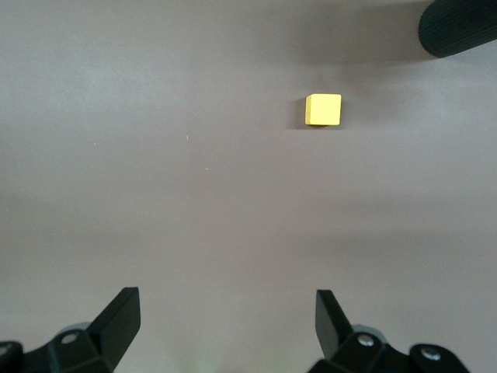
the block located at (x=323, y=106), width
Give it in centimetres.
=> 5.6 cm
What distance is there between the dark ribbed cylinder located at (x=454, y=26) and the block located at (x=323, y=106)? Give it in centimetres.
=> 21.3 cm
